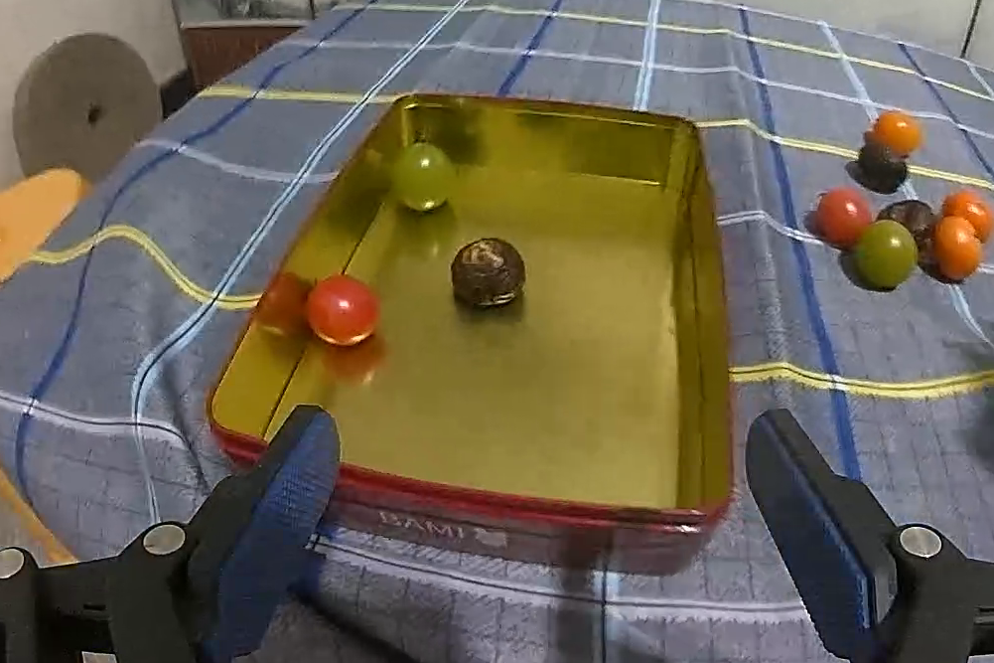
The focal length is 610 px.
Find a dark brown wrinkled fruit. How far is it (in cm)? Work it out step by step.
Pixel: (489, 273)
Opposite edges: (449, 274), (525, 274)
Apparent span = 525 - 449 = 76 px
True span ≈ 3.6 cm
Depth = focal length × true span / apparent span = 610 × 3.6 / 76 = 28.9 cm
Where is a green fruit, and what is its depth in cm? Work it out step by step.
Pixel: (424, 174)
Opposite edges: (406, 208), (439, 148)
Apparent span = √((439 - 406)² + (208 - 148)²) = 68 px
True span ≈ 3.7 cm
Depth = focal length × true span / apparent span = 610 × 3.7 / 68 = 33.2 cm
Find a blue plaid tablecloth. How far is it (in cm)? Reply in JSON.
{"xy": [886, 450], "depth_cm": 22.3}
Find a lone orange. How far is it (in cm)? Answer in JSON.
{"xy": [898, 132], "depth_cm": 39.9}
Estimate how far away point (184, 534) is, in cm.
6.8
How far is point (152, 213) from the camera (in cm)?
30.2
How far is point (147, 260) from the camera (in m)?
0.268
